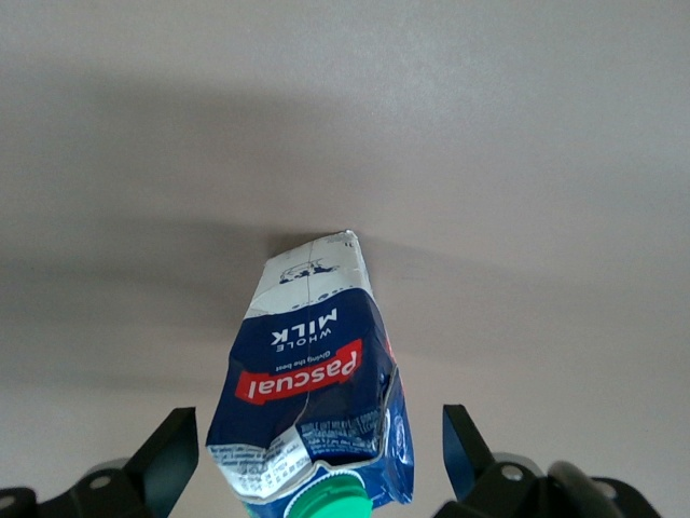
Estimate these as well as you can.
What about the milk at (313, 373), within 3cm of the jaw tips? True or false?
Answer: True.
